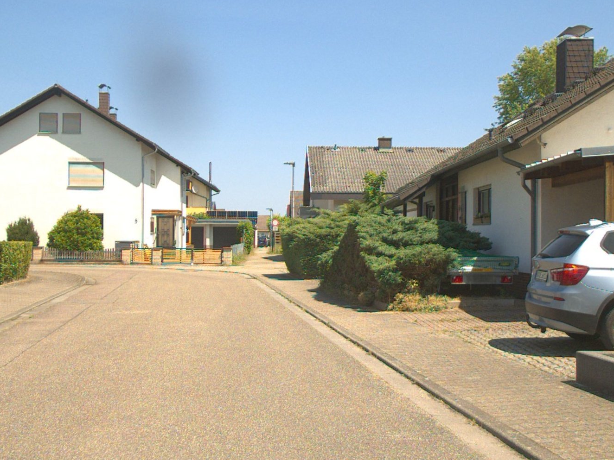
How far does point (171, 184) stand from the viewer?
1879 inches

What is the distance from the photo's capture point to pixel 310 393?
7.55 meters

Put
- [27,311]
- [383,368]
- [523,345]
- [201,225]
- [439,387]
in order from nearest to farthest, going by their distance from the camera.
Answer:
[439,387]
[383,368]
[523,345]
[27,311]
[201,225]

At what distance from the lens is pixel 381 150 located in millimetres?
49437

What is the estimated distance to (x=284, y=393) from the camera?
757 cm

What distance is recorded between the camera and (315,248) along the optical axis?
87.4ft

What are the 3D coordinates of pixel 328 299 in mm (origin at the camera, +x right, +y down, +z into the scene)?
(538, 1654, 18824)

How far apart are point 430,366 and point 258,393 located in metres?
2.45

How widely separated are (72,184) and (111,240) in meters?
3.77

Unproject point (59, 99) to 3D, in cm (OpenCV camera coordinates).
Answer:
(-1406, -707, 4243)

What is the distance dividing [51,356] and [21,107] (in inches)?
1378

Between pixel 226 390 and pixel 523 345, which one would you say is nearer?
pixel 226 390

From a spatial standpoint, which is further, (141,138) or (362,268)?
(141,138)

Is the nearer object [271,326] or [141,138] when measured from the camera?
[271,326]

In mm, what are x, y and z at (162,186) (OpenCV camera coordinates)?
(-9217, -2605, 47674)

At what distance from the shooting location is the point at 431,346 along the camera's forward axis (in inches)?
418

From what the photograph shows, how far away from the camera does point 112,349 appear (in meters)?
10.3

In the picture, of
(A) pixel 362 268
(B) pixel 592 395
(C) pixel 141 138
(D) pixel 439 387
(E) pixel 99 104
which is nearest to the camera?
(B) pixel 592 395

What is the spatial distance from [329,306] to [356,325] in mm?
3706

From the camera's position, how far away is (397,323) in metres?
13.5

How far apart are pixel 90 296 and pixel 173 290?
258cm

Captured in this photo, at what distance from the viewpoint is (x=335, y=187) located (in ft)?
147

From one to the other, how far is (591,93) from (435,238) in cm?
481
